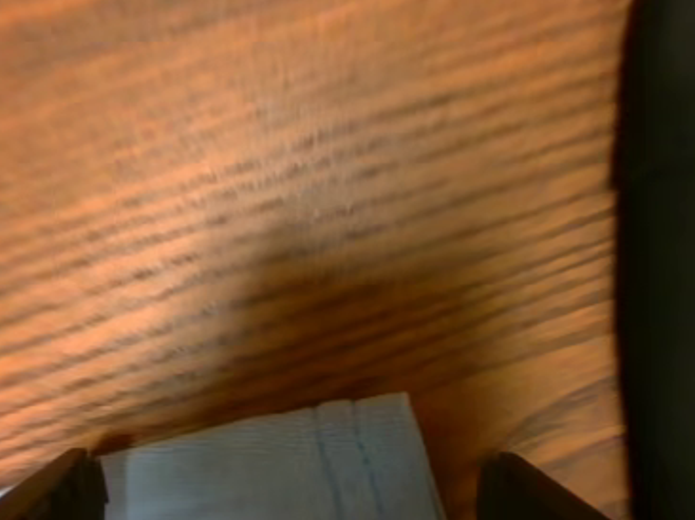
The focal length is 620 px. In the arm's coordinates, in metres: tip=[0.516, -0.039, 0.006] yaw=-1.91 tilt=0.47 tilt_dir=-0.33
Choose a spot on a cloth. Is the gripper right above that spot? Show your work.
Cloth: at (276, 507)
Spot straight below the gripper: (288, 463)
Offset right in the image ≈ -0.001 m
Offset up in the image ≈ -0.008 m
Image right, in the arm's axes = (cos(yaw), sin(yaw)) = (cos(-1.91), sin(-1.91)) = (-0.333, -0.943)
Image up, in the arm's axes = (-sin(yaw), cos(yaw)) = (0.943, -0.333)
Move = offset right × image right + offset up × image up = -0.001 × (-0.333, -0.943) + (-0.008) × (0.943, -0.333) = (-0.007, 0.004) m
Goal = tip + move = (0.516, -0.039) + (-0.007, 0.004) = (0.509, -0.035) m
Length of the move = √((-0.007)² + 0.004²) = 0.008 m
Lined up (within 0.02 m)? 0.008 < 0.02, so yes
